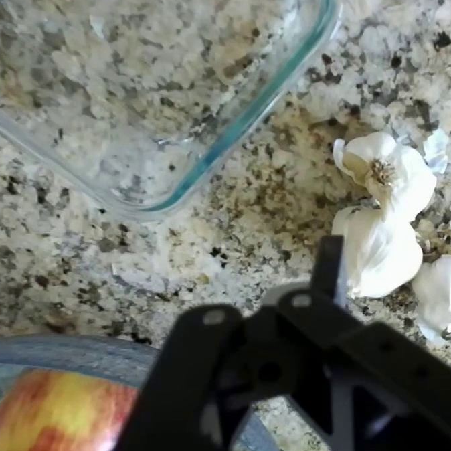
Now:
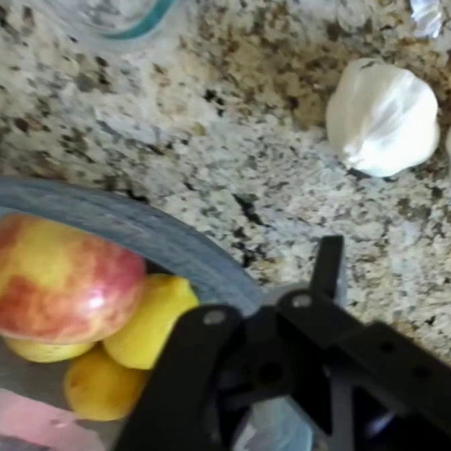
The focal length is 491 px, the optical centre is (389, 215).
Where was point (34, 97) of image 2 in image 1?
[58, 257]
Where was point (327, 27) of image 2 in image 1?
[316, 198]
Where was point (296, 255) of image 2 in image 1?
hidden
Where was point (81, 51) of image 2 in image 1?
[106, 220]
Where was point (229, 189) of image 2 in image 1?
hidden
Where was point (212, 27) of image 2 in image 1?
[222, 200]
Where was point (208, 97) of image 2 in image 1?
[214, 253]
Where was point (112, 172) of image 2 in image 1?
[120, 318]
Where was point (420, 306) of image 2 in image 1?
hidden
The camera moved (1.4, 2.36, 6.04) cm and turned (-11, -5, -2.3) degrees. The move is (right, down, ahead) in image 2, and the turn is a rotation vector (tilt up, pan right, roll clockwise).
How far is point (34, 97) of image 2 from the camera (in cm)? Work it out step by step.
In image 1: (58, 257)
Lens distortion: small
Without the rotation = (58, 257) rotated by (11, 5, 2.3) degrees = (116, 151)
Shift in x = 116 - 34 = 82 px
Pixels from centre = 116 - 389 = -273 px
Depth = (focal length × move right - pixels from centre × move ahead) / shift = (491 × 1.4 - (-273) × 6.04) / 82 = (687.4 - (-1648.92)) / 82 = 2336.32 / 82 = 28.5 cm
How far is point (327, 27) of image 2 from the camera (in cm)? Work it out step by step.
In image 1: (316, 198)
Lens distortion: small
Without the rotation = (316, 198) rotated by (11, 5, 2.3) degrees = (361, 100)
Shift in y = 100 - 27 = 73 px
Pixels from centre = 100 - 215 = -115 px
Depth = (focal length × move down - pixels from centre × move ahead) / shift = (491 × 2.36 - (-115) × 6.04) / 73 = (1158.76 - (-694.6)) / 73 = 1853.36 / 73 = 25.4 cm
